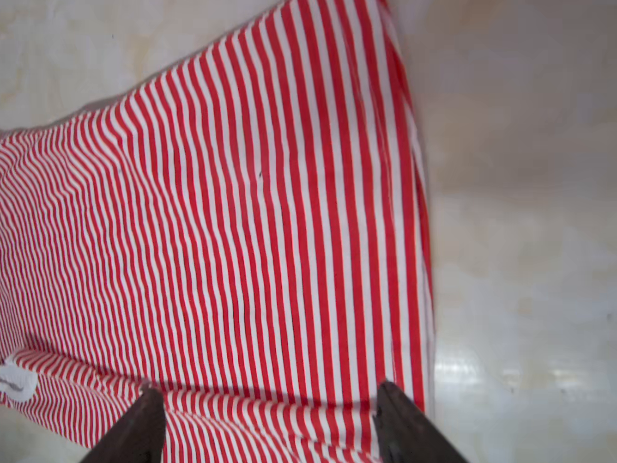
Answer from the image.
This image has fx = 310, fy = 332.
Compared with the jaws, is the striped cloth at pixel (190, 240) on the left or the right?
Confirmed: left.
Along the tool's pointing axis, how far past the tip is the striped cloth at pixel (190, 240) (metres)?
I'd say 0.131 m.
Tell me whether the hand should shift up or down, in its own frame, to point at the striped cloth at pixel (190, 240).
It's down.
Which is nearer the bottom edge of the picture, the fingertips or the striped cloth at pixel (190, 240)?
The fingertips are closer to the bottom edge than the striped cloth at pixel (190, 240).
